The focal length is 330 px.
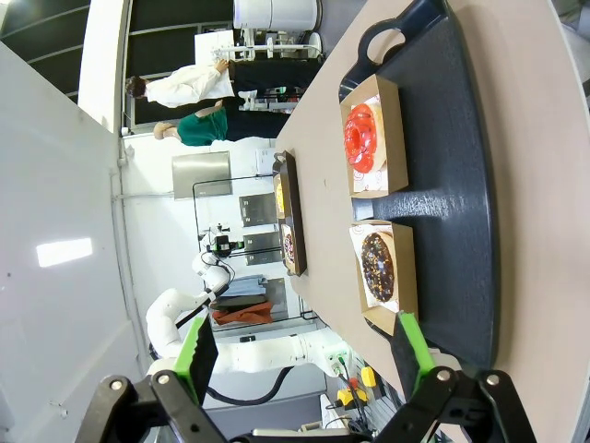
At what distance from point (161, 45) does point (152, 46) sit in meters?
0.138

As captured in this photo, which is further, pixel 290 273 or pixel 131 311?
pixel 131 311

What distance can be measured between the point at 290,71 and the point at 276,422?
14.624ft

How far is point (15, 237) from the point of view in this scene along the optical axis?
182.6 centimetres

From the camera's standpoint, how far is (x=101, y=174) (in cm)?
367.7

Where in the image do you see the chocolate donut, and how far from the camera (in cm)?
(378, 268), 42.1 cm

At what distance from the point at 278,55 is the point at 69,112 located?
230.8cm

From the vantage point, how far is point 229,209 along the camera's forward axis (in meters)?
4.579

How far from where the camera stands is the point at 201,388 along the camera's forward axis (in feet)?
0.352

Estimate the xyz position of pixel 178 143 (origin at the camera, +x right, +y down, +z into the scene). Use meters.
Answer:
(-1.699, -1.243, 4.512)

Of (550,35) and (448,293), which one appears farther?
(448,293)

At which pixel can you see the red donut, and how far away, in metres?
(359, 138), 0.419 metres

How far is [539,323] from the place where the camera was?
211 millimetres

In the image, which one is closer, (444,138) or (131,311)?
(444,138)

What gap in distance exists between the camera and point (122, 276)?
4.014 metres

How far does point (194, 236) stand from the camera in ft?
14.719

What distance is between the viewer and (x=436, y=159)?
0.324m

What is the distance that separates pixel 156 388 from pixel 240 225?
457.1 cm

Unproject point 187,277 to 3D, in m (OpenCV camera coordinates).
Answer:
(-1.508, 0.657, 4.447)
